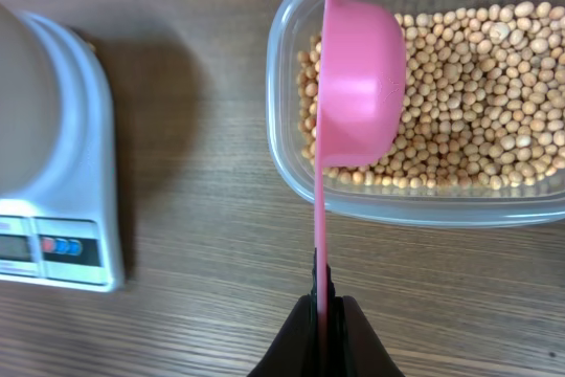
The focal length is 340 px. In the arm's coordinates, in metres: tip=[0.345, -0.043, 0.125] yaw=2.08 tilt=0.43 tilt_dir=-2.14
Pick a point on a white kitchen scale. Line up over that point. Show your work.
White kitchen scale: pixel (58, 242)
Going straight down, the gripper lands at: (372, 229)
Offset right in the image ≈ -0.255 m
Offset up in the image ≈ -0.019 m
Image right, in the arm's axes = (cos(yaw), sin(yaw)) = (cos(2.08), sin(2.08)) = (-0.487, 0.873)
Image up, in the arm's axes = (-sin(yaw), cos(yaw)) = (-0.873, -0.487)
Move = offset right · image right + offset up · image up = -0.255 · (-0.487, 0.873) + (-0.019) · (-0.873, -0.487) = (0.141, -0.213) m
Goal = tip + move = (0.345, -0.043) + (0.141, -0.213) = (0.486, -0.256) m
Length of the move = √(0.141² + (-0.213)²) = 0.255 m
Lined up already (within 0.02 m)? 0.255 ≥ 0.02, so no
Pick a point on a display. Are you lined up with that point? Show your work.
Display: pixel (12, 244)
Going straight down, the gripper lands at: (372, 229)
Offset right in the image ≈ -0.306 m
Offset up in the image ≈ -0.024 m
Image right, in the arm's axes = (cos(yaw), sin(yaw)) = (cos(2.08), sin(2.08)) = (-0.487, 0.873)
Image up, in the arm's axes = (-sin(yaw), cos(yaw)) = (-0.873, -0.487)
Move = offset right · image right + offset up · image up = -0.306 · (-0.487, 0.873) + (-0.024) · (-0.873, -0.487) = (0.170, -0.255) m
Goal = tip + move = (0.345, -0.043) + (0.170, -0.255) = (0.515, -0.298) m
Length of the move = √(0.170² + (-0.255)²) = 0.306 m
Lined up (within 0.02 m)? 0.306 ≥ 0.02, so no
